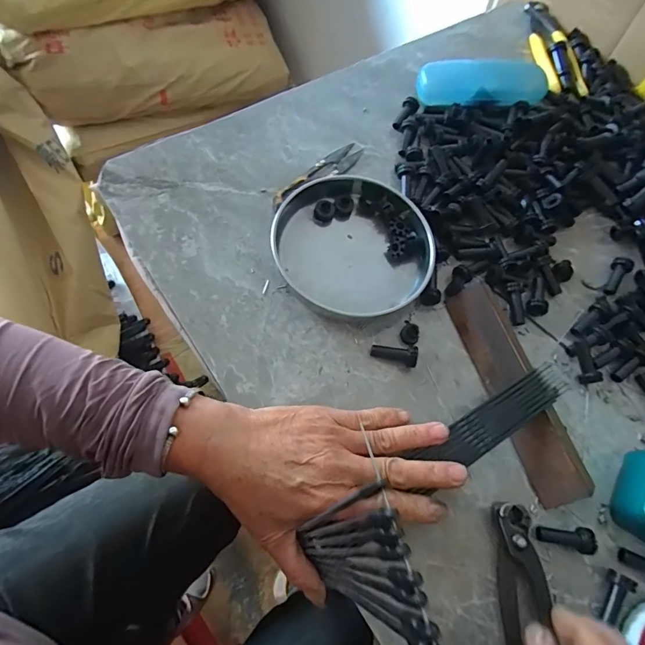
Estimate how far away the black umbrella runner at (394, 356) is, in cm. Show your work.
Opposite edges: (369, 354), (418, 357)
Real size: about 4.0 cm
Size in pixels = sqrt((418 - 369)^2 + (357 - 354)^2) = 49 px
Focal length: about 420 px
Depth = focal length * real size / size in pixels = 420 * 4.0 / 49 = 34.3 cm
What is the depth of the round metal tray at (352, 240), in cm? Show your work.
Opposite edges: (270, 247), (435, 247)
Real size: about 14.9 cm
Size in pixels = 435 - 270 = 165 px
Depth = focal length * real size / size in pixels = 420 * 14.9 / 165 = 37.9 cm
